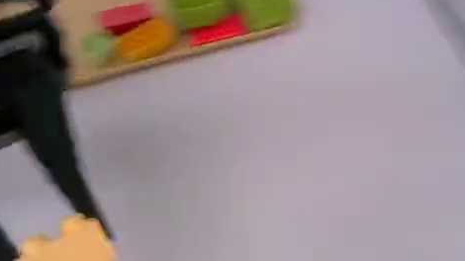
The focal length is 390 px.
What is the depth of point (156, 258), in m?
0.366
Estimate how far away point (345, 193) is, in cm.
38.3
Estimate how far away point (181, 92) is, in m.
0.443
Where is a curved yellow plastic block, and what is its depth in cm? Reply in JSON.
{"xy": [155, 35], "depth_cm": 44.7}
